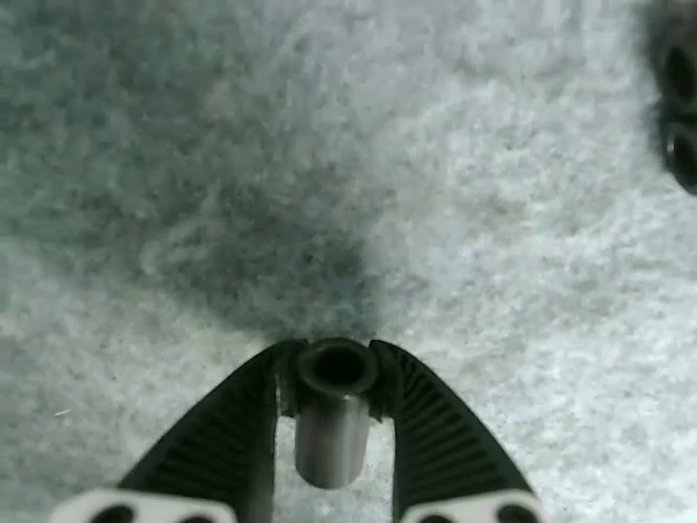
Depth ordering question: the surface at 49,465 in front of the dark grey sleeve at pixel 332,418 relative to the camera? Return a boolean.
False

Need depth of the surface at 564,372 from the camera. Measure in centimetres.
13 cm.

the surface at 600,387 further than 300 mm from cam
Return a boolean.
False

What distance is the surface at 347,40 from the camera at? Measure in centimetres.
11 cm.

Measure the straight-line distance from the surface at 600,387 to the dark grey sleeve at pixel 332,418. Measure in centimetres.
8 cm.

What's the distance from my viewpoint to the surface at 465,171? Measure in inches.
5 in.

